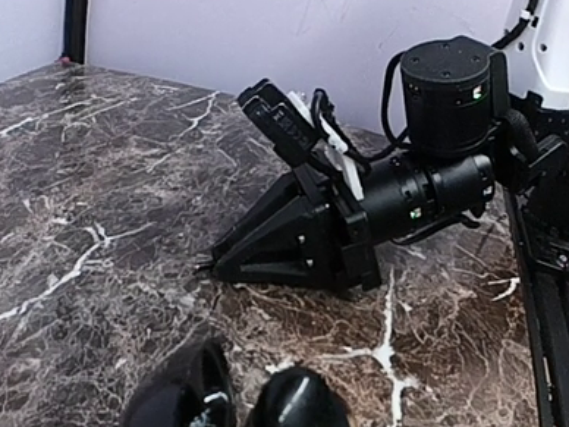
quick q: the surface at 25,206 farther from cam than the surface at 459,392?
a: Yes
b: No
a
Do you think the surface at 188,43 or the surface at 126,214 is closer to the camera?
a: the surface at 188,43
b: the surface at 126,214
b
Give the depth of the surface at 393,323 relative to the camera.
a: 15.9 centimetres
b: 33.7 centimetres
b
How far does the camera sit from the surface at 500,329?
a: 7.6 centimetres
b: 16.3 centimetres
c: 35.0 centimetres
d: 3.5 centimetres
c
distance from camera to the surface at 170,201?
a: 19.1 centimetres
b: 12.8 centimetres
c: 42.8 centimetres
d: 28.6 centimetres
c
